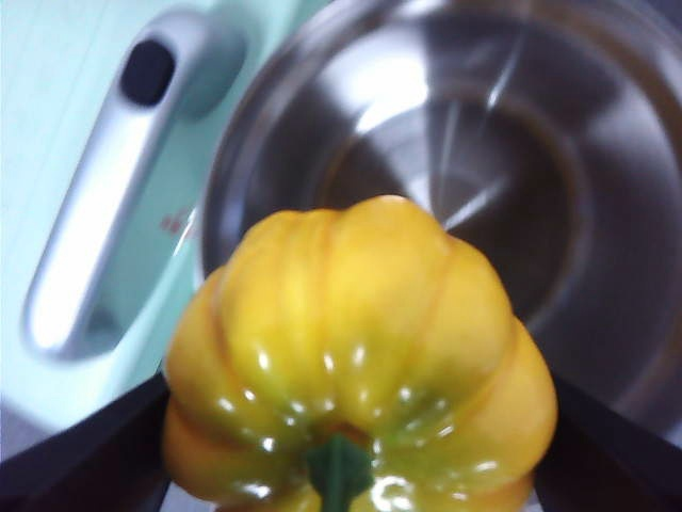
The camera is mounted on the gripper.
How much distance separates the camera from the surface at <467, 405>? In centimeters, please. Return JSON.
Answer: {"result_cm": 7.9}
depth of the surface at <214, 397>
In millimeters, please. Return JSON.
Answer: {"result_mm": 82}
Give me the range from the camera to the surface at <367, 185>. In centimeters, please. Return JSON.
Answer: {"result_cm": 20.6}
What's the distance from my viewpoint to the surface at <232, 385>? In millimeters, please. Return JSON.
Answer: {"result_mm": 82}
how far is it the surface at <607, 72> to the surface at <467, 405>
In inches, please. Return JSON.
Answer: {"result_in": 5.5}
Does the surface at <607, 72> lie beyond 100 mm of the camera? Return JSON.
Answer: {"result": true}
